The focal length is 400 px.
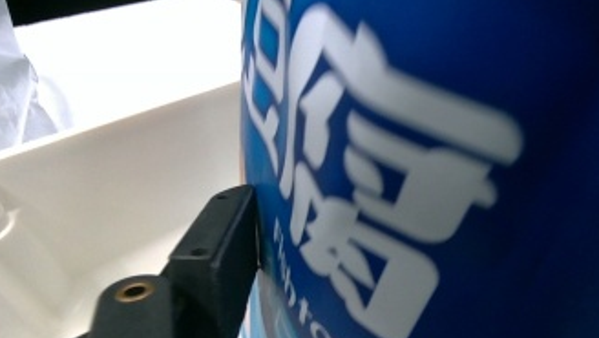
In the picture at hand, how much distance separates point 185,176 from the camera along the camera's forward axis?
0.219 meters

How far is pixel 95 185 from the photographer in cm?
19.1

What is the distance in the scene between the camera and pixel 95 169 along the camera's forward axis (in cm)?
18.7

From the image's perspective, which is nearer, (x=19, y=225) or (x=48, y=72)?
(x=19, y=225)

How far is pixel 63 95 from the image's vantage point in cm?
35.8

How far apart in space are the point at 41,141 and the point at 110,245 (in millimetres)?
65

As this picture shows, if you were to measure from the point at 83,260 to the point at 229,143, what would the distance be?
0.095m

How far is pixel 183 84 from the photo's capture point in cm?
37.5

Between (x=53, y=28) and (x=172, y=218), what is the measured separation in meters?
0.376

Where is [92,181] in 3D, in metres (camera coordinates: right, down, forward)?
(-0.096, 0.006, 0.189)

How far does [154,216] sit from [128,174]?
0.102ft

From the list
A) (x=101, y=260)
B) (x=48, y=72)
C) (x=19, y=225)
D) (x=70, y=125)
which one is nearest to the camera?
(x=19, y=225)

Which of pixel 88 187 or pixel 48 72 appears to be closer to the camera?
pixel 88 187

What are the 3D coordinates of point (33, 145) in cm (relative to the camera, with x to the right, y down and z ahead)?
(-10.9, -1.0, 16.9)

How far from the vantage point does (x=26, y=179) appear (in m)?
0.171

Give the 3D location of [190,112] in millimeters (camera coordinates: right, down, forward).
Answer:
(-54, -28, 204)

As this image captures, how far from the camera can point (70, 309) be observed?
0.641 ft

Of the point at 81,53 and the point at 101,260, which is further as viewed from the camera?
the point at 81,53

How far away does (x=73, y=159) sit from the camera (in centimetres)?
17.9

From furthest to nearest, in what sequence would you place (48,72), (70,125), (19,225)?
(48,72) → (70,125) → (19,225)

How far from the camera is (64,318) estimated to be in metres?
0.192

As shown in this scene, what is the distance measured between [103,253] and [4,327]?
0.053 m

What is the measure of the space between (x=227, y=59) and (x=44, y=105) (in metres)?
0.167
